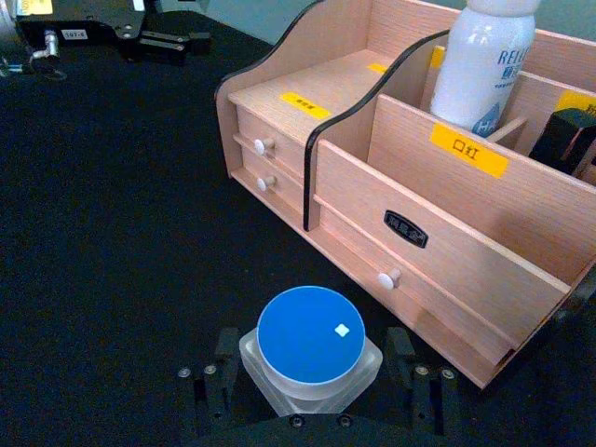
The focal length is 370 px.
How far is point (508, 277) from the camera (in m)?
0.173
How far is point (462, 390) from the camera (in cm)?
21.6
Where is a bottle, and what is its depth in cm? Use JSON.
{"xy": [491, 36], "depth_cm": 19.4}
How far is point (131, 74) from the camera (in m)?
0.533
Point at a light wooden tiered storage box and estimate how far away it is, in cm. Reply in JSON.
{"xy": [331, 137], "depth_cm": 25.0}
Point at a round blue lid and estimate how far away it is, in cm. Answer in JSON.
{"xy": [309, 328], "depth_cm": 18.3}
